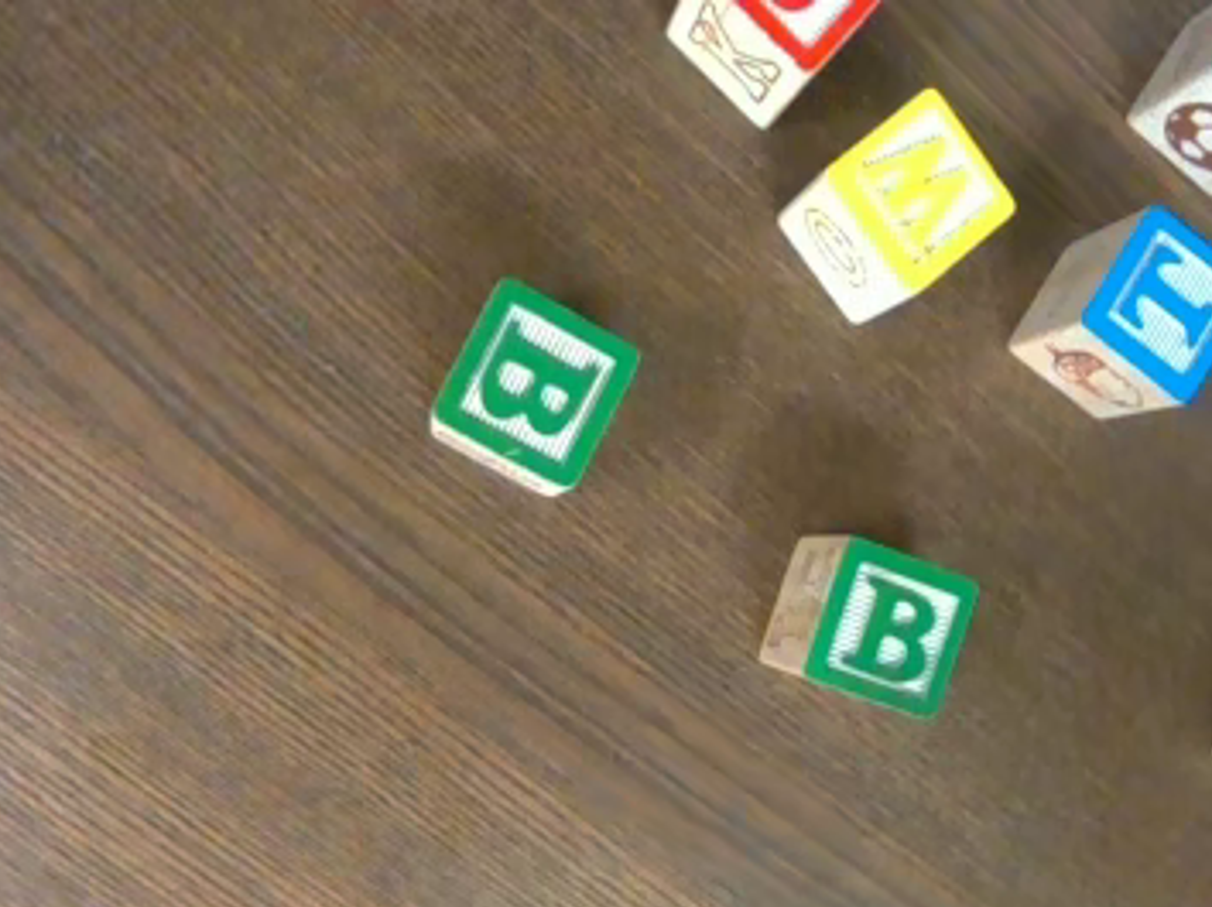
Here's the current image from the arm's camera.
Prompt: For a narrow frame that holds only half the photo, left or right, which half should go in so the yellow cube at (902, 200) is included?
Response: right

Prompt: Would a hand coming straight in from the right edge of the frame pass the blue cube at (1141, 309)'s horizontal position before reaching the yellow cube at (902, 200)'s?
Response: yes

Prompt: If you stood behind the camera looking the way it points, which hand would be on the side of the blue cube at (1141, 309): left or right?
Response: right

